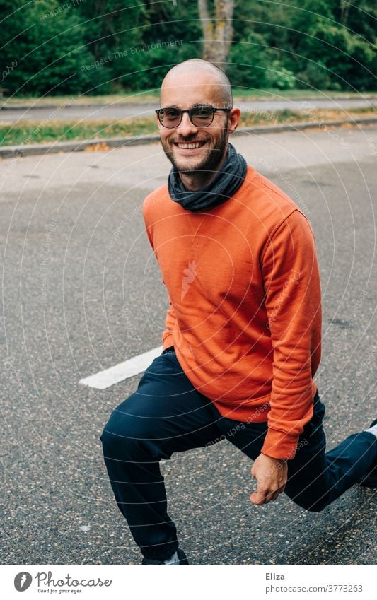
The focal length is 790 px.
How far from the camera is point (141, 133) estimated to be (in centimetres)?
1402

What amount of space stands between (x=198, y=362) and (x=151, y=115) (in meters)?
16.5

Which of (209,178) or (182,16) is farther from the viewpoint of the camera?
(182,16)

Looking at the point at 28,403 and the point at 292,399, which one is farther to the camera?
the point at 28,403

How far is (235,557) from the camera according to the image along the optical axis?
9.22 ft

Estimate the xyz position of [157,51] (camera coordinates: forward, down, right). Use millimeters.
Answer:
(28828, -9089, -1139)

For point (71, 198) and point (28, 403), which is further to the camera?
point (71, 198)

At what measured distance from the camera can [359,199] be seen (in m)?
9.78

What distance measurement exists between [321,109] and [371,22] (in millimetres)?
18101

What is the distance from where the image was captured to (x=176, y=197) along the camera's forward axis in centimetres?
254

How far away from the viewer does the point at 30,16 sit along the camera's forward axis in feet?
81.2

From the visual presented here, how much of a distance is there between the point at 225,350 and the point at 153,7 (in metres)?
31.6

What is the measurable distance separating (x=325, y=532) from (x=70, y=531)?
960 millimetres

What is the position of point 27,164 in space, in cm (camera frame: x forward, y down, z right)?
(1085, -187, -222)

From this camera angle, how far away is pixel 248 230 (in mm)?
2396

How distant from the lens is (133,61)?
26859 mm

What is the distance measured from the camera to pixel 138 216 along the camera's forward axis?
8.38 metres

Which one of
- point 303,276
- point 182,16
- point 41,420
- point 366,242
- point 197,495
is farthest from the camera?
point 182,16

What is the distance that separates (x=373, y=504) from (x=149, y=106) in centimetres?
1893

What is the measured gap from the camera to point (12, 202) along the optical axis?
852 cm

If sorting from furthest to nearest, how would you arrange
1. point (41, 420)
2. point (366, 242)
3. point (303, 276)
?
point (366, 242), point (41, 420), point (303, 276)

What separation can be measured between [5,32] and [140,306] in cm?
2091

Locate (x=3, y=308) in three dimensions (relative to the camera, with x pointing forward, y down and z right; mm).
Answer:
(5480, 59, -1290)
